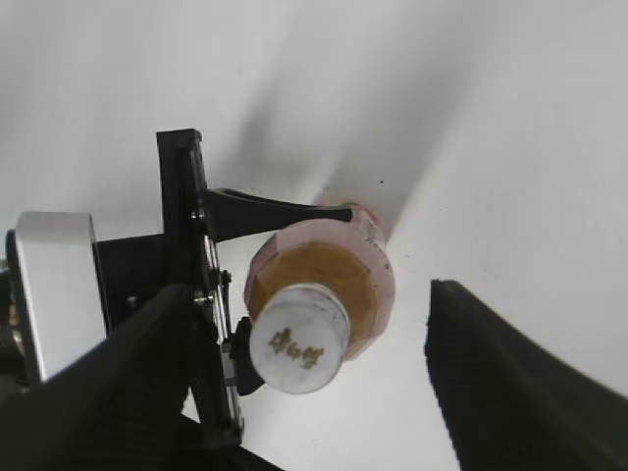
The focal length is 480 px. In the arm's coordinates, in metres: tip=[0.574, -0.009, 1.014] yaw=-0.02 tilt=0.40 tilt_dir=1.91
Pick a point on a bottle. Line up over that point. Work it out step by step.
Bottle: at (329, 270)
Going straight down, the gripper lands at: (318, 304)
Error right in the picture ~ 0.000 m
Error up in the picture ~ 0.004 m
Picture right, in the arm's axes = (cos(yaw), sin(yaw)) = (cos(-0.02), sin(-0.02)) = (1.000, -0.020)
Picture up, in the arm's axes = (-sin(yaw), cos(yaw)) = (0.020, 1.000)
Move = error right * picture right + error up * picture up = 0.000 * (1.000, -0.020) + 0.004 * (0.020, 1.000) = (0.000, 0.004) m
Goal = tip + move = (0.574, -0.009) + (0.000, 0.004) = (0.574, -0.005) m
Distance to move = sqrt(0.000**2 + 0.004**2) = 0.004 m
Lined up before moving (within 0.02 m)? 0.004 < 0.02, so yes
